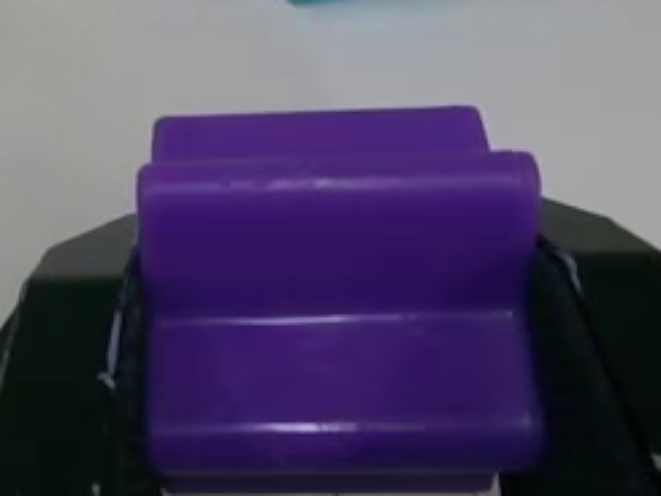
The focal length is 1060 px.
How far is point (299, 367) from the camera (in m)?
0.079
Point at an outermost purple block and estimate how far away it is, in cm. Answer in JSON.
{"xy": [331, 256], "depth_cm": 7.9}
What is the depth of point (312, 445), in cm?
7.5
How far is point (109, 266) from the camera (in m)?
0.079
